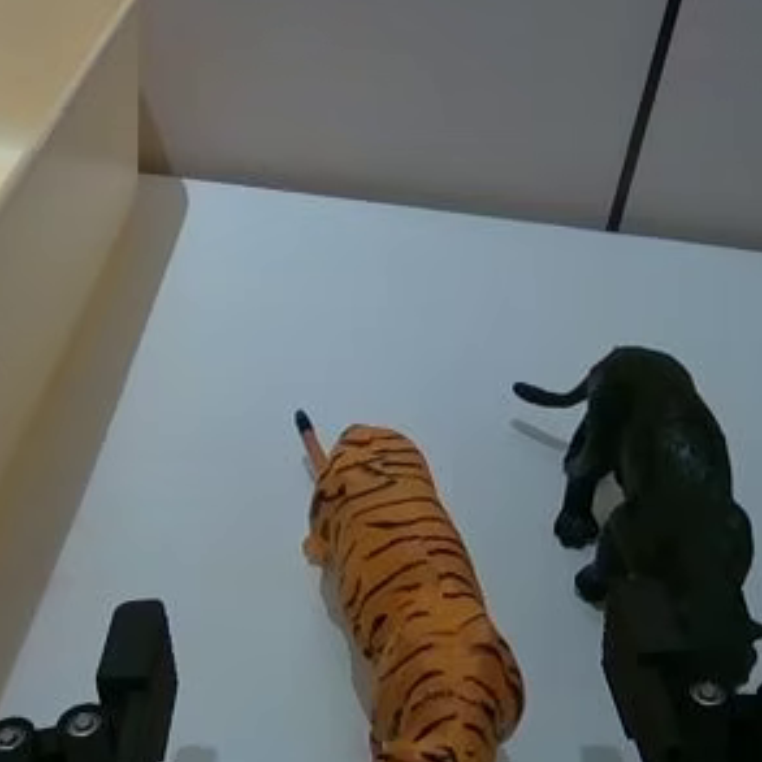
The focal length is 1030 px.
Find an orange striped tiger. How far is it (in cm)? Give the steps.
Position in the image: (409, 617)
Endpoints: (347, 632), (486, 596)
Apparent size = sqrt((486 - 347)^2 + (632 - 596)^2) = 144 px
Real size: about 2.6 cm
Distance from the camera = focal length * real size / apparent size = 1030 * 2.6 / 144 = 18.6 cm
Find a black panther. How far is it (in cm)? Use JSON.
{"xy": [669, 492], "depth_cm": 20.4}
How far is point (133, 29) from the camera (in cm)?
28.3
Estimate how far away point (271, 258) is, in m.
0.326
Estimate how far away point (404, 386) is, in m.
0.293
